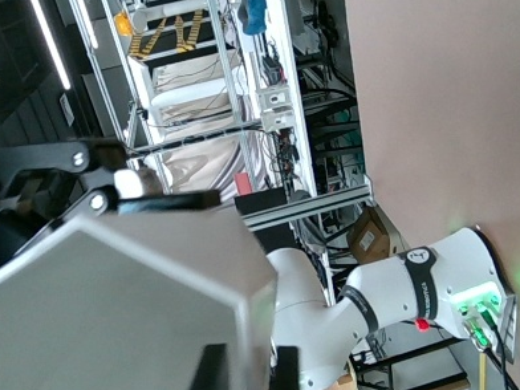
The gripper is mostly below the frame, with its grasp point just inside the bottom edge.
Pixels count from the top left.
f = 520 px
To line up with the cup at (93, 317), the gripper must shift left.
